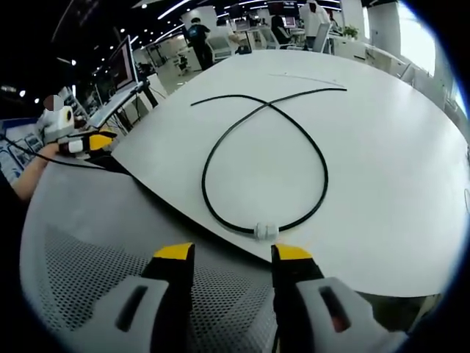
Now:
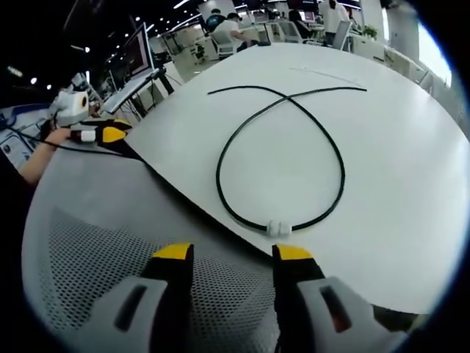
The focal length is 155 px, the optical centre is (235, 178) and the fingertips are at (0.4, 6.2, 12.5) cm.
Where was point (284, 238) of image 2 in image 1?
[272, 239]
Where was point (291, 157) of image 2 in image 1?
[273, 161]
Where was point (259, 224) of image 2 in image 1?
[246, 228]
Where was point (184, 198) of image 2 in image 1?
[172, 208]
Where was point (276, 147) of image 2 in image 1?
[259, 153]
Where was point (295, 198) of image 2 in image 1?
[279, 200]
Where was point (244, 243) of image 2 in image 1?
[233, 247]
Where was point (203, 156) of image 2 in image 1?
[187, 166]
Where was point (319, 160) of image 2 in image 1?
[301, 163]
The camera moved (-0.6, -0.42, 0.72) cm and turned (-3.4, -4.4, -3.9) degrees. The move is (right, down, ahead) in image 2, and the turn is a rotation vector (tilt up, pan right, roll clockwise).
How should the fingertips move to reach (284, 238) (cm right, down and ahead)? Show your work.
Match in image 1: (272, 239)
Lens distortion: small
Without the rotation = (272, 239) rotated by (3.4, 4.4, 3.9) degrees = (280, 232)
Parallax in y = 232 - 238 = -6 px, too small to triangulate
Depth ~ 19.3 cm
Right of the camera ~ 6.6 cm
Down from the camera ~ 8.1 cm
From the fingertips = (right, down, depth) - fingertips = (6.6, 8.1, 19.3) - (0.4, 6.2, 12.5) = (6.2, 1.9, 6.8) cm
Would the fingertips close on that exact spot? no
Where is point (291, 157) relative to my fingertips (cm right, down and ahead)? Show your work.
Match in image 1: (273, 161)
Lens distortion: small
Without the rotation = (273, 161) rotated by (3.4, 4.4, 3.9) degrees = (288, 154)
Parallax in x = 288 - 291 = -3 px, too small to triangulate
Depth ~ 25.8 cm
Right of the camera ~ 9.7 cm
Down from the camera ~ -3.8 cm
From the fingertips = (right, down, depth) - fingertips = (9.7, -3.8, 25.8) - (0.4, 6.2, 12.5) = (9.3, -10.0, 13.3) cm
Would the fingertips close on that exact spot? no
